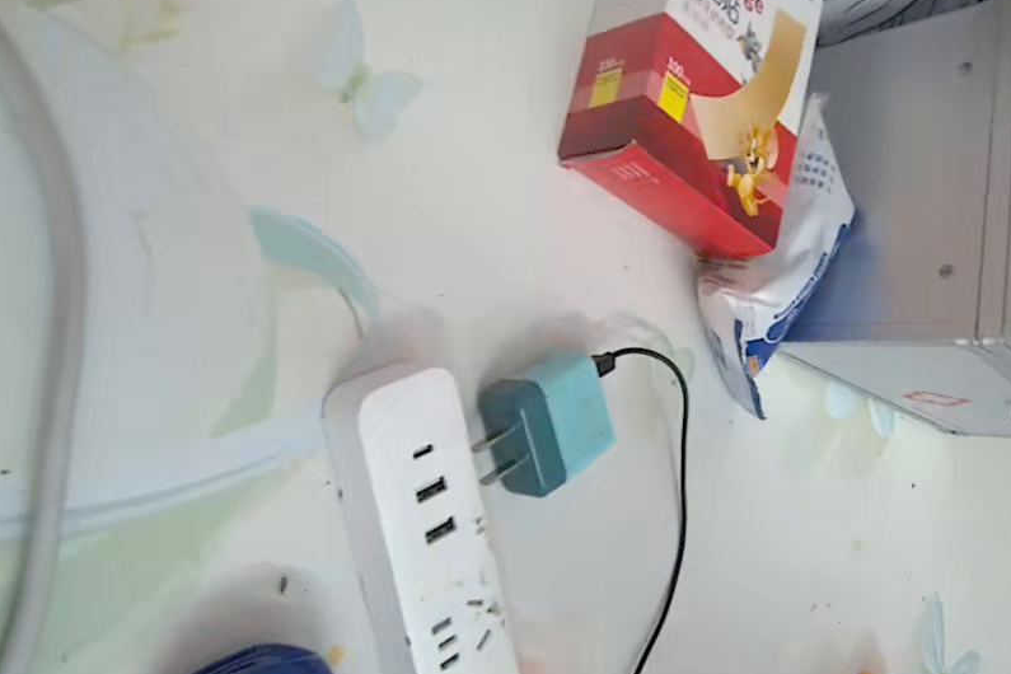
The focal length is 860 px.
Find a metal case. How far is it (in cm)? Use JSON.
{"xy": [1009, 307], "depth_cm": 36.2}
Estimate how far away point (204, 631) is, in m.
0.26
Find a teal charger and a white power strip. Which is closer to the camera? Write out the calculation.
Teal charger: at (543, 407), depth ≈ 32.4 cm
White power strip: at (398, 445), depth ≈ 28.3 cm
Depths: 28.3 < 32.4
Closer: white power strip
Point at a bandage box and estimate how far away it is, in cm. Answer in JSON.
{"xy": [703, 26], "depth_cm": 36.1}
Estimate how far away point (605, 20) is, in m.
0.37
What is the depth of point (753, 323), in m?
0.40
